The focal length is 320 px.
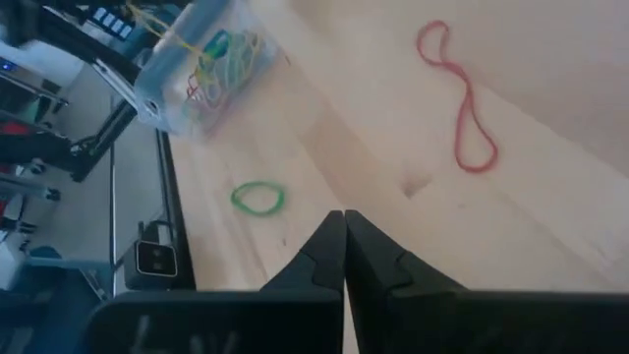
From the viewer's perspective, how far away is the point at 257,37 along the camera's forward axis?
427 mm

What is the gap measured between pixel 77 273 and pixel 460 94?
155.9cm

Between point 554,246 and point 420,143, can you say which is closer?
point 554,246

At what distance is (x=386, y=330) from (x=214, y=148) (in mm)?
393

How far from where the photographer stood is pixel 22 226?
3.516 m

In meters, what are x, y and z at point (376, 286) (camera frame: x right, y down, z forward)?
(0.014, 0.024, 0.070)

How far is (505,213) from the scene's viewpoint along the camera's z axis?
192mm

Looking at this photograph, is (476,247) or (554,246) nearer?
(554,246)

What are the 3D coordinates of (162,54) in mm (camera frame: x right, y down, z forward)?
(-285, -234, 608)

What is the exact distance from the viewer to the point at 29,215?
357.8cm

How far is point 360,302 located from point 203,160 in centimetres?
38.3

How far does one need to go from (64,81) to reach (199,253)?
196.77 inches

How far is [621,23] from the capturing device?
0.195 m

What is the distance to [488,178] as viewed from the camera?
206 mm

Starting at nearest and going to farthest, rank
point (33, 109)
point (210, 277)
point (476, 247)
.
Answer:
point (476, 247) < point (210, 277) < point (33, 109)

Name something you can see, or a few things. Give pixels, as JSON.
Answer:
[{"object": "red band", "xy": [469, 97]}]

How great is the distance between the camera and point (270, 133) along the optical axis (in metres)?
0.364

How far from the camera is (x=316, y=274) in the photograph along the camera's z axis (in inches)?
2.49
